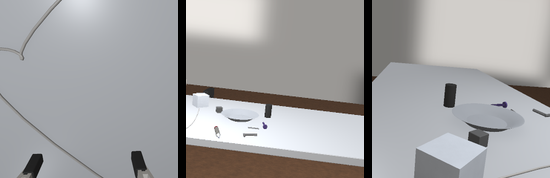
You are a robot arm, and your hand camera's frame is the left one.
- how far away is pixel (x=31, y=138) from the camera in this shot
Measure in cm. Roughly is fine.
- 24 cm.
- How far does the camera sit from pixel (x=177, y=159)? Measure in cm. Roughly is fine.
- 22 cm.
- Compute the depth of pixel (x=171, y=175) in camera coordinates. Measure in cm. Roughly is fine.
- 23 cm.
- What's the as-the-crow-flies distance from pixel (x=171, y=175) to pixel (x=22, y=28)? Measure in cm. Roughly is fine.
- 27 cm.
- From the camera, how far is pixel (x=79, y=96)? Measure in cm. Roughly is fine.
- 21 cm.
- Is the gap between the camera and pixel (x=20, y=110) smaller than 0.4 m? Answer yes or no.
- Yes.
